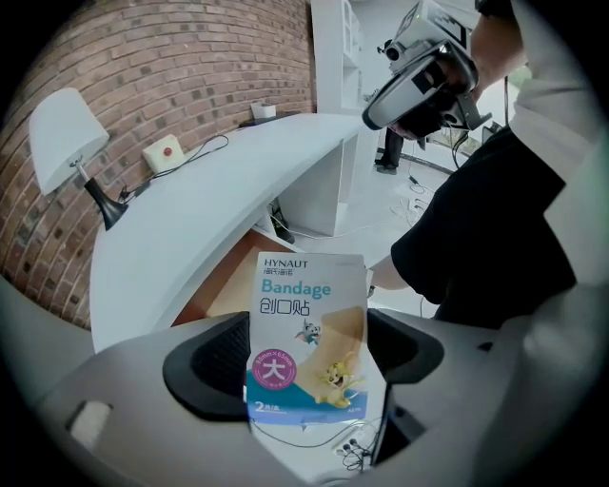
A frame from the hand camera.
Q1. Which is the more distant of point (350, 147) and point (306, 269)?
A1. point (350, 147)

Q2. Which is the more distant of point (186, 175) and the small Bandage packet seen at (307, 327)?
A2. point (186, 175)

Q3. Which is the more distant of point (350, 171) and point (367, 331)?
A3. point (350, 171)

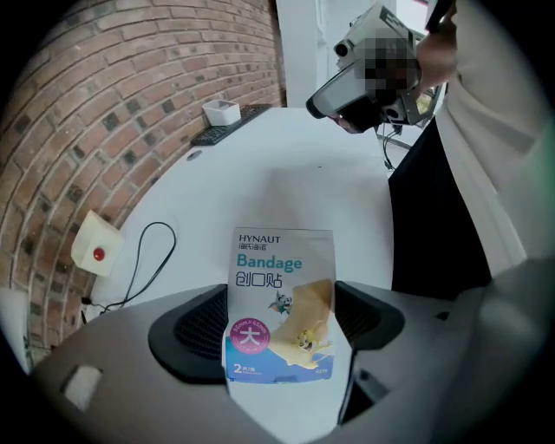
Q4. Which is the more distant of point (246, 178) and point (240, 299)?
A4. point (246, 178)

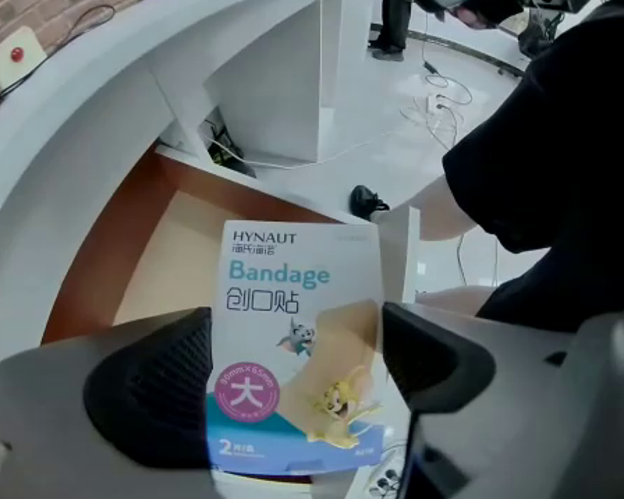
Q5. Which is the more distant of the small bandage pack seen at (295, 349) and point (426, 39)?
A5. point (426, 39)

